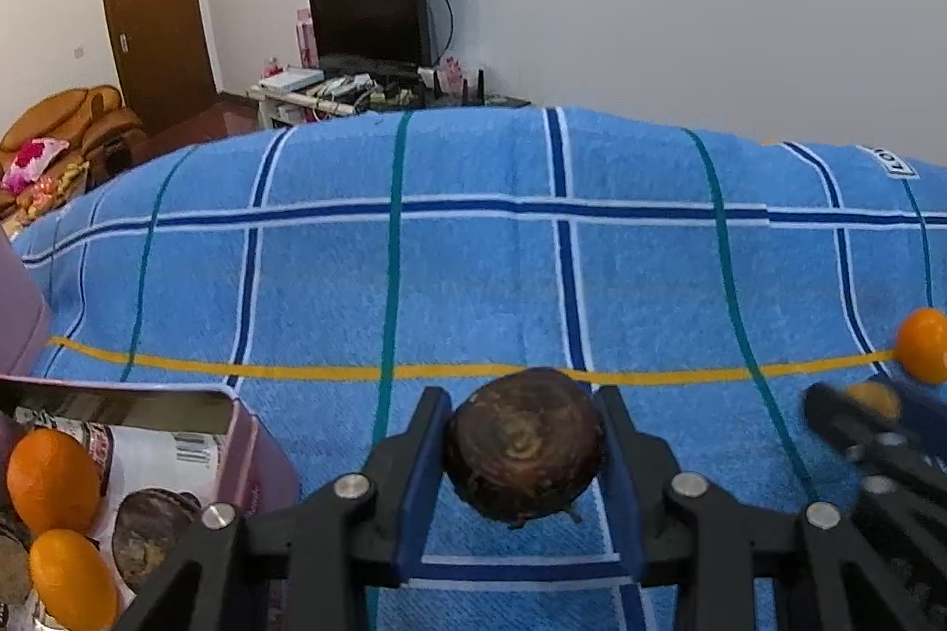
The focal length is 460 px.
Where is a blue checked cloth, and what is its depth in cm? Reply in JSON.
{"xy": [497, 274], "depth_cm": 20.1}
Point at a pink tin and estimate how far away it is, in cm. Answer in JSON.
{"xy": [258, 446], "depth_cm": 11.5}
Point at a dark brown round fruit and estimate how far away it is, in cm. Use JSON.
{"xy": [527, 450], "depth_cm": 9.5}
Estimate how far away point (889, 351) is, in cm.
18.3
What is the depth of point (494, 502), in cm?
9.2
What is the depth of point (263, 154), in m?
0.22
